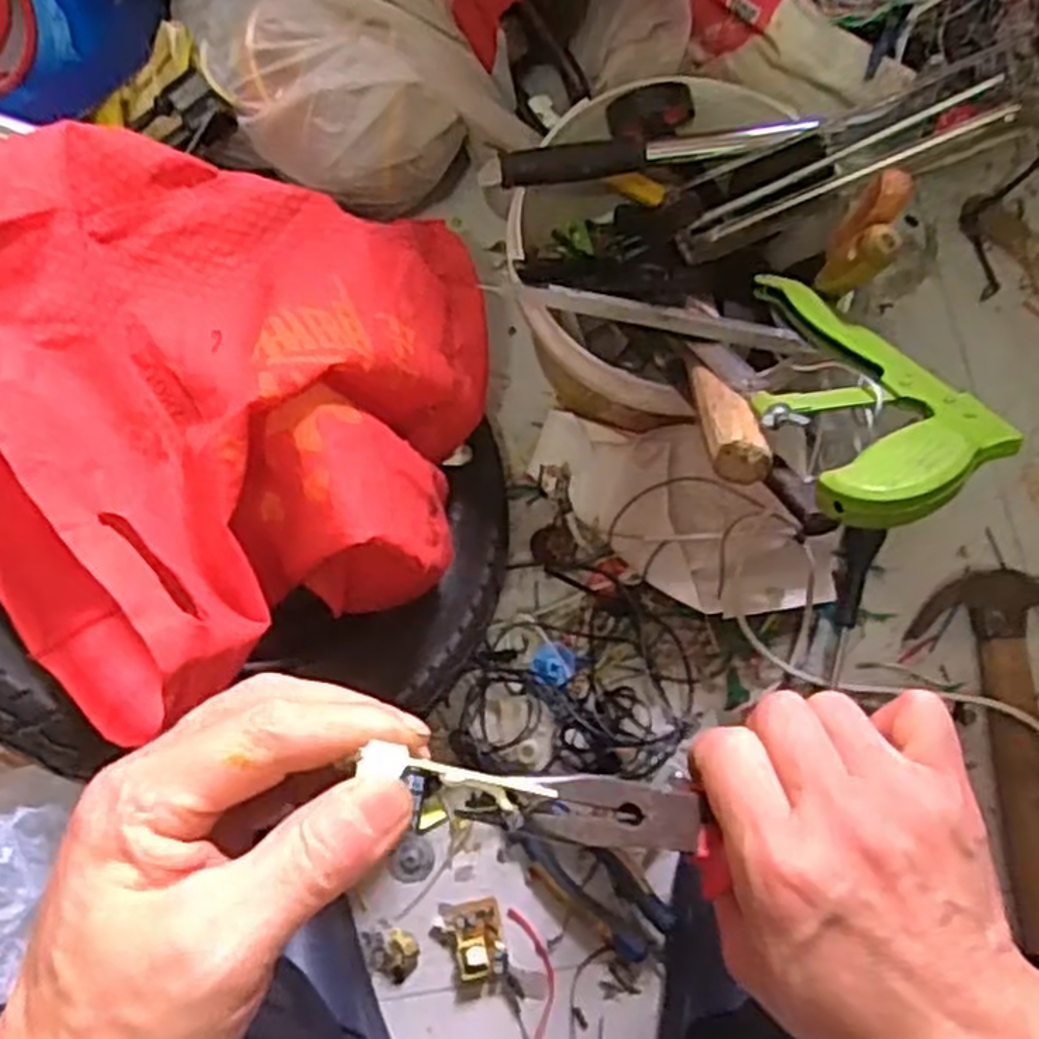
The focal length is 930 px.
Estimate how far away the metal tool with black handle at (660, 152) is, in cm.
61.0
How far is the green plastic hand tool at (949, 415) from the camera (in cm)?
51.4
